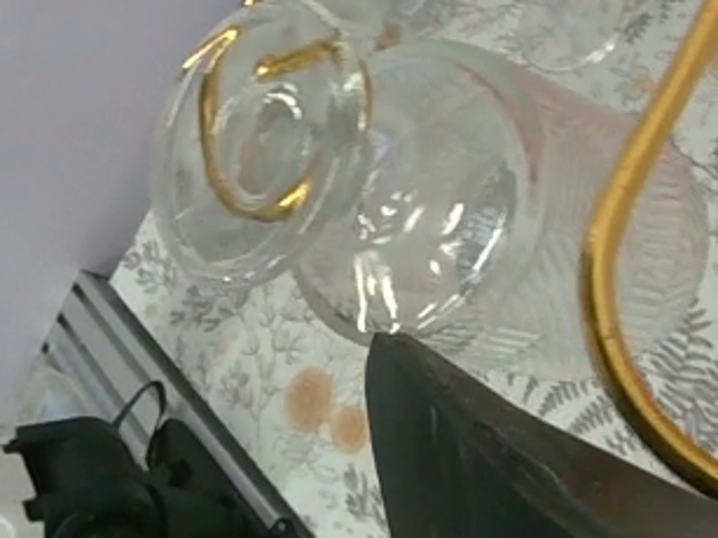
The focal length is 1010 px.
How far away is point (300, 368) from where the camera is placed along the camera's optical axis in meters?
0.637

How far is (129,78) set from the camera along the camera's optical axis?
78.9cm

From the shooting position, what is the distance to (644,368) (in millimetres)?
491

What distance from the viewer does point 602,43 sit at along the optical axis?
560mm

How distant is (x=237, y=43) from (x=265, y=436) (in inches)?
18.49

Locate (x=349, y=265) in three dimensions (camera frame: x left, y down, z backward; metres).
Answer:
(0.003, -0.001, -0.216)

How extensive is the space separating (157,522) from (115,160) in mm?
354

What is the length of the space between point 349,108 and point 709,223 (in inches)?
13.74

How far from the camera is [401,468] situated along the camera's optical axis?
0.130m

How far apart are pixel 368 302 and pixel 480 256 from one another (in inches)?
1.00

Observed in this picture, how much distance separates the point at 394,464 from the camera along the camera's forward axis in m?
0.135

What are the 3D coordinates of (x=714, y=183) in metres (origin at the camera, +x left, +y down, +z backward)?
(-0.159, -0.040, -0.496)

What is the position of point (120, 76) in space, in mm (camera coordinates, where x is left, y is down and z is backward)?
(191, -154, -783)

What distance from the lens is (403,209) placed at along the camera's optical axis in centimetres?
21.3

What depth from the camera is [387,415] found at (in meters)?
0.139

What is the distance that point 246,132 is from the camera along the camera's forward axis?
19.6 cm

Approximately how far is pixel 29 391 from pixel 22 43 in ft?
0.998
